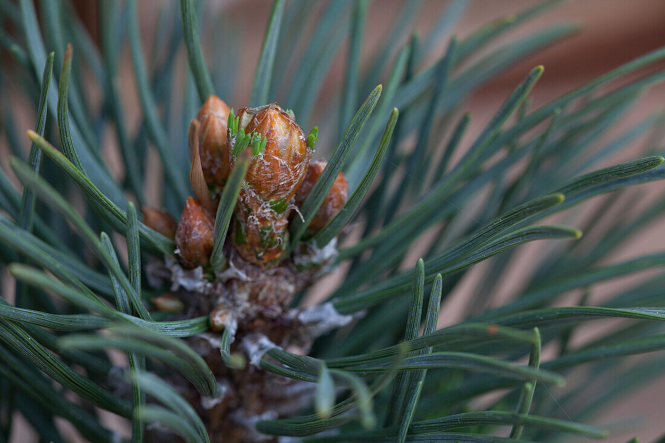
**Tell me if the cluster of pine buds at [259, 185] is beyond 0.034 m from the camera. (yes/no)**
yes

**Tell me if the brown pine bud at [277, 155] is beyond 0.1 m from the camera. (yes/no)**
no

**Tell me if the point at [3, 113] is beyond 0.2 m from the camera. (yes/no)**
no

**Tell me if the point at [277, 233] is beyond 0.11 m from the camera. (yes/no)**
no

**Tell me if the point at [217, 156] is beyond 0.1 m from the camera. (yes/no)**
no

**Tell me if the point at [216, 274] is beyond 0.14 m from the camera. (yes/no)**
no

